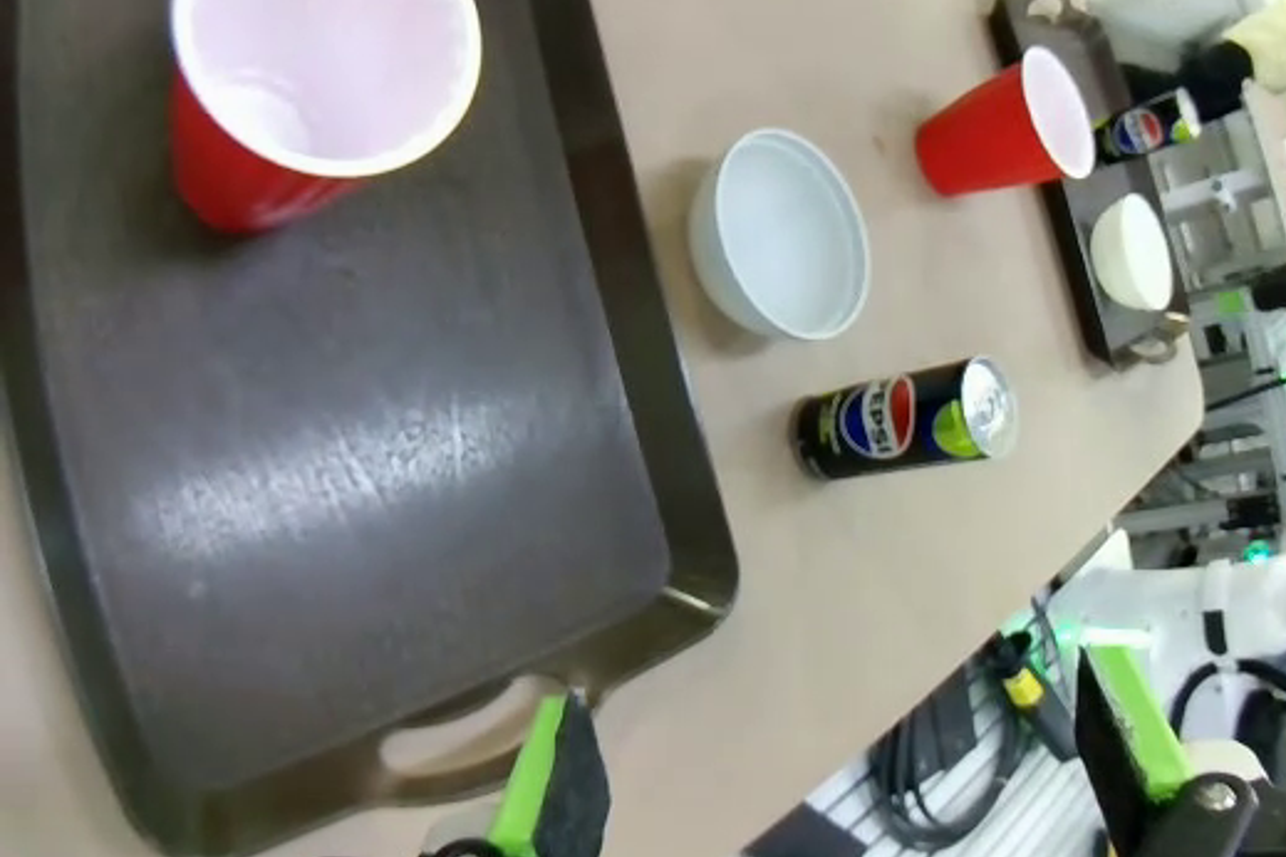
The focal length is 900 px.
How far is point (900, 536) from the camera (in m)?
0.567
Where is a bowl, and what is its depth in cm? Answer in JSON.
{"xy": [779, 243], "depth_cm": 49.4}
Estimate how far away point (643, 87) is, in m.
0.469
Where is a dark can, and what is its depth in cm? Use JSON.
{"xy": [950, 412], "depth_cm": 43.0}
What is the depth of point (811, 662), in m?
0.490
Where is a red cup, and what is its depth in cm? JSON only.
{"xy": [1017, 132], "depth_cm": 58.7}
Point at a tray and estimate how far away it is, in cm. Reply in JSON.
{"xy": [365, 461], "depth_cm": 32.8}
